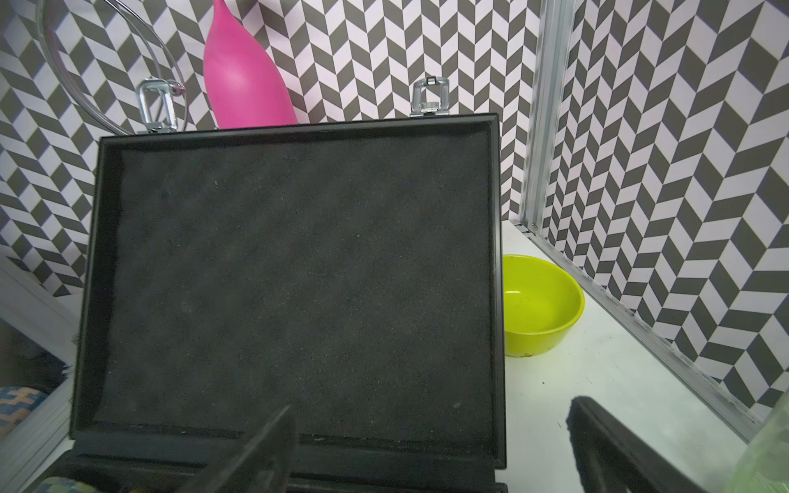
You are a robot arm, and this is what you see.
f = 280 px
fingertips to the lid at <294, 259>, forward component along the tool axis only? Roughly 107 millimeters
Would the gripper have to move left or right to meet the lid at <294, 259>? Left
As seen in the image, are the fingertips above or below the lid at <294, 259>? Below
